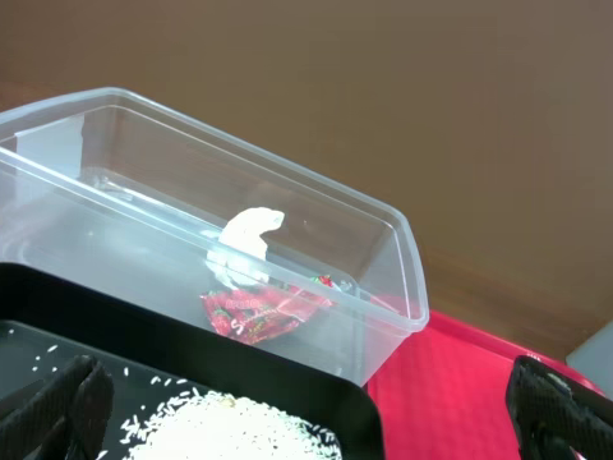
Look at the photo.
How much approach distance remains between the fingertips and the white tissue at x=256, y=221?
A: 27 cm
B: 49 cm
A
For alignment with the white tissue at x=256, y=221, would you move the gripper left or right?
A: right
B: left
B
